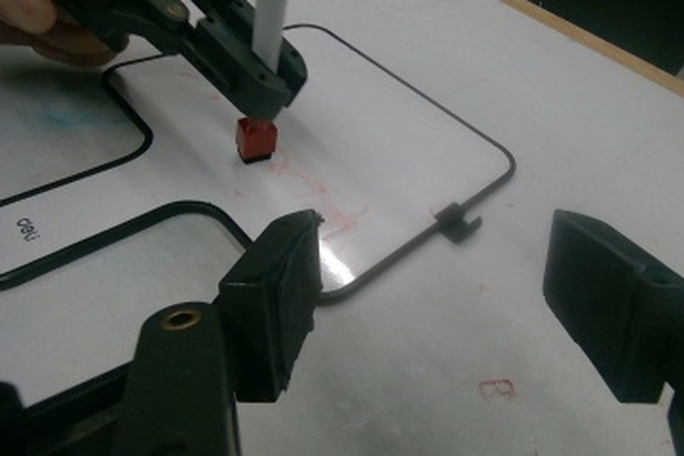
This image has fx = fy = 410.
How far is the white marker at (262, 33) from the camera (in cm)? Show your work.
Physical span ≈ 1.1 cm
Opposite edges: (252, 32), (282, 36)
Span in the image = √((282 − 252)² + (36 − 32)²) = 30 px
Distance = focal length × physical span ÷ span in the image = 410 × 1.1 ÷ 30 = 15.0 cm
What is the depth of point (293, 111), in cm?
24.4
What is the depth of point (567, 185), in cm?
25.3
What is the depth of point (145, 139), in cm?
20.7
